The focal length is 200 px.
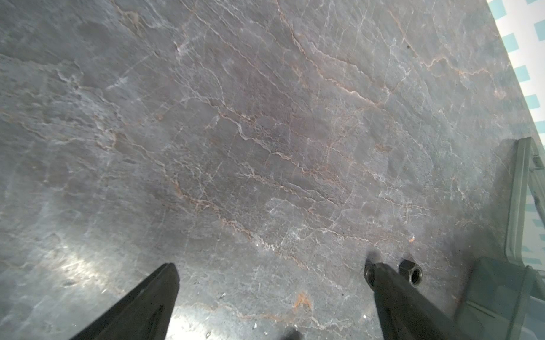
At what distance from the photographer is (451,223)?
9.65 inches

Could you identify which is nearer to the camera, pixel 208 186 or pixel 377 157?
pixel 208 186

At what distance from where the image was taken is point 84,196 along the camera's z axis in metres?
0.108

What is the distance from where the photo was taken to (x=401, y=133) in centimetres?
20.7

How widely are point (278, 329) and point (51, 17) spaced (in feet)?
0.748

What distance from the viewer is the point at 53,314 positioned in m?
0.105

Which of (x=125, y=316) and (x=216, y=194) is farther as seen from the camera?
(x=216, y=194)

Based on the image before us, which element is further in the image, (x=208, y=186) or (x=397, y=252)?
(x=397, y=252)

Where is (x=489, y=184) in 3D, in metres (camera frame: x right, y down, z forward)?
(0.311, 0.020, 0.283)

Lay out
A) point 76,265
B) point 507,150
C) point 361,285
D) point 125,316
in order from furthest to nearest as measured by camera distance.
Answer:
point 507,150
point 361,285
point 76,265
point 125,316

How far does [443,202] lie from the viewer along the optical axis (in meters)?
0.238

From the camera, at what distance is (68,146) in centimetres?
10.5

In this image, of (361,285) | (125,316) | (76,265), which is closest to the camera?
(125,316)

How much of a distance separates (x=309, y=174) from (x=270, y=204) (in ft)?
0.132

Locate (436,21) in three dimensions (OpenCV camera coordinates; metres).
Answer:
(0.194, -0.166, 0.229)

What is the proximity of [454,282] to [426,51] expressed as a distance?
0.862 feet

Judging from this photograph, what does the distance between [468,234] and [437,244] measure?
2.73 inches

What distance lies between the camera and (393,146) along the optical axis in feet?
0.664

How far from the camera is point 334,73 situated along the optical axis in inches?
6.75

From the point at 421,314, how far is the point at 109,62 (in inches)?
7.08

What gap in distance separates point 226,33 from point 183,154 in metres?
0.083

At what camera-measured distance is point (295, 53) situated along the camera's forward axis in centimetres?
15.6

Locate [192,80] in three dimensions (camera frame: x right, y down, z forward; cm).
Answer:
(-5.2, -5.5, 12.7)
